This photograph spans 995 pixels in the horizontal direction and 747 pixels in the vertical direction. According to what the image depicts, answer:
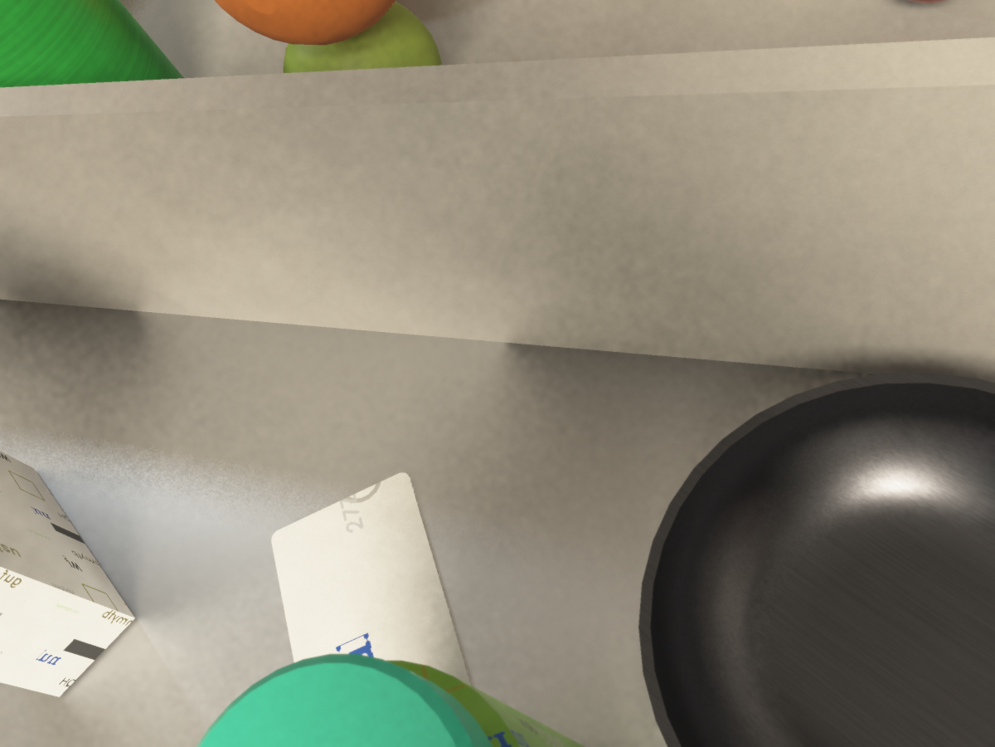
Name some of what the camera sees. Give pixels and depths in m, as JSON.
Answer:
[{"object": "card", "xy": [366, 582], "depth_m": 0.302}]

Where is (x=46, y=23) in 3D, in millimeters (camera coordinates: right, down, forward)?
(-175, -136, 359)

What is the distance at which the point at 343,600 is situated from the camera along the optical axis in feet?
0.99

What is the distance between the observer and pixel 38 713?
0.32 m

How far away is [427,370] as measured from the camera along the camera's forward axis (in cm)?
33.5

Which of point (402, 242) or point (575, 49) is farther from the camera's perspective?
point (575, 49)

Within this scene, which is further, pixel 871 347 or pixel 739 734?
pixel 871 347

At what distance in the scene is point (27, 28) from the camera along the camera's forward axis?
13.97 inches

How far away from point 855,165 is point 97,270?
0.29 m

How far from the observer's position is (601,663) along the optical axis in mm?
266

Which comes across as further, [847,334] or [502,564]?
[502,564]

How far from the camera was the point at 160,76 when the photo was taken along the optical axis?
1.361ft

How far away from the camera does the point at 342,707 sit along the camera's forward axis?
5.96 inches

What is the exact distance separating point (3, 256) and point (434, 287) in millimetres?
202

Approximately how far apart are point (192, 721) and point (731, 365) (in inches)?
8.20

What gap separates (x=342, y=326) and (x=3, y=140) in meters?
0.13

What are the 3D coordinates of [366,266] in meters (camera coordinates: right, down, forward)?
(-0.043, -0.035, 0.306)

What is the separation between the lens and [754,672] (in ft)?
0.80
